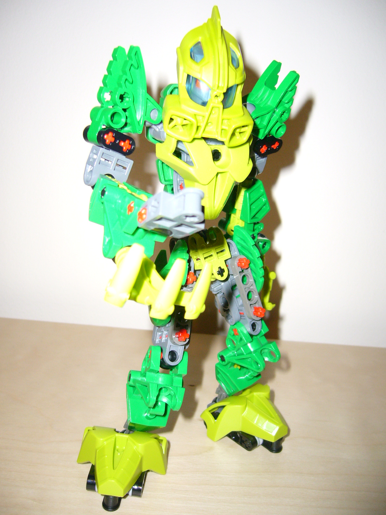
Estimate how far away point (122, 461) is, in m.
0.22
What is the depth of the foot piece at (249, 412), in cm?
26.8
